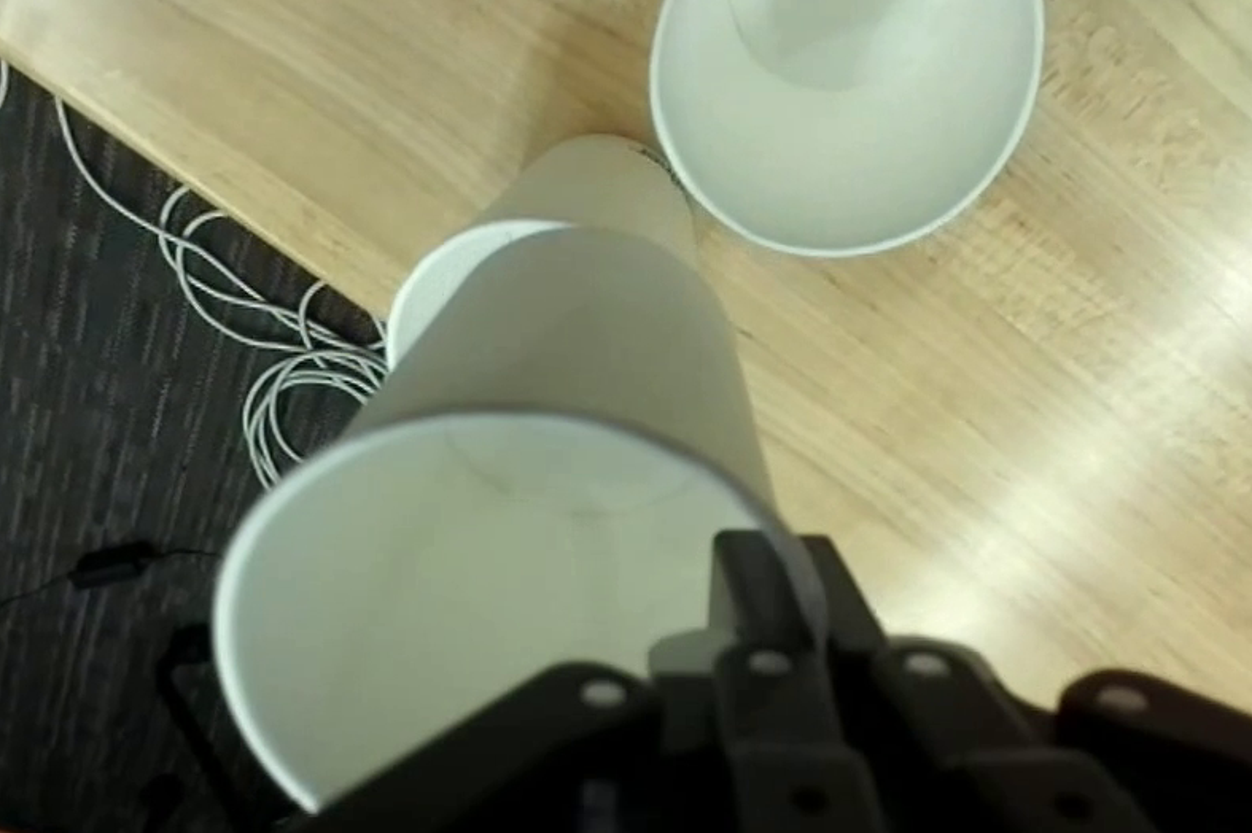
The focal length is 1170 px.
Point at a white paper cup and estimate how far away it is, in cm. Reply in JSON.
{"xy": [829, 170], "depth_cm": 28.0}
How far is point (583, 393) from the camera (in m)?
0.142
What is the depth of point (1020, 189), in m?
0.324
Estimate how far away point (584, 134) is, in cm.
33.8
